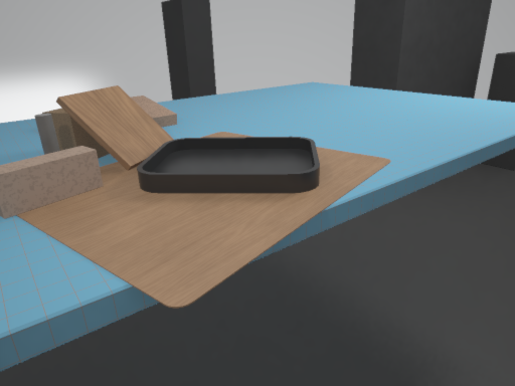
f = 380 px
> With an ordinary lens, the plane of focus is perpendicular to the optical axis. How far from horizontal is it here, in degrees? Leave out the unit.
67
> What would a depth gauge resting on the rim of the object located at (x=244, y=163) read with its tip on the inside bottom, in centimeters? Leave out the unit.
1.8
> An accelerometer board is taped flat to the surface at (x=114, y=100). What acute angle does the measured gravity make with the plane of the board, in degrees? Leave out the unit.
48
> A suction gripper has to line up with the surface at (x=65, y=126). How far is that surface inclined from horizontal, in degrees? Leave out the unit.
90
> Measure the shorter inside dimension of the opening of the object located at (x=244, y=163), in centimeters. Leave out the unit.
16.3
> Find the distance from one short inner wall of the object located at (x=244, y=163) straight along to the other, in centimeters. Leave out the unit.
21.8
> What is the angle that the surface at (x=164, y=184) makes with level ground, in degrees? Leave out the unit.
90
